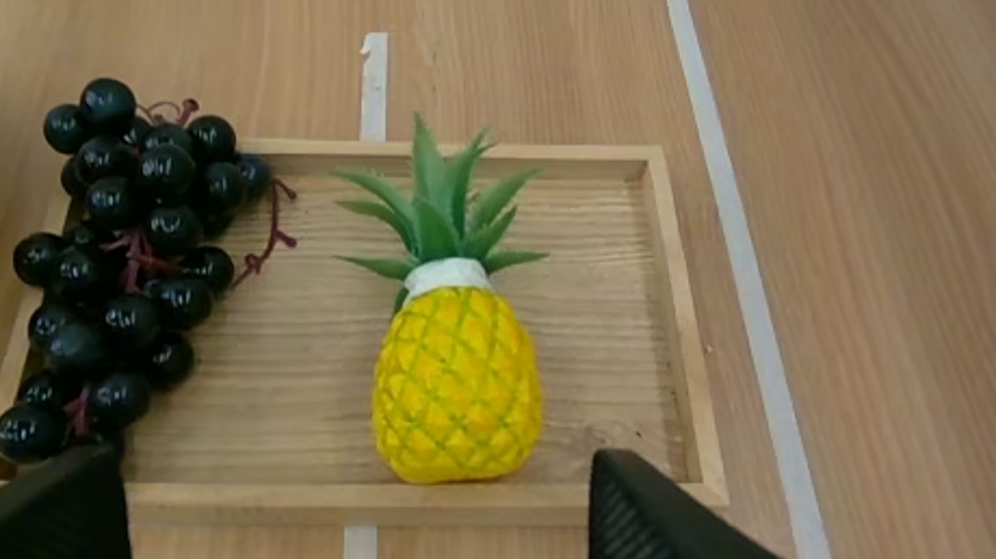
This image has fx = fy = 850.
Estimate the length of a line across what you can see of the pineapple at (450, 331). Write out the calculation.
Physical span ≈ 12.1 cm
Opposite edges: (436, 146), (462, 479)
Span in the image = √((462 - 436)² + (479 - 146)²) = 334 px
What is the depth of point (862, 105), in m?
0.425
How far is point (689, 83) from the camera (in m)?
0.428
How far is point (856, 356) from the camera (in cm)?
35.0
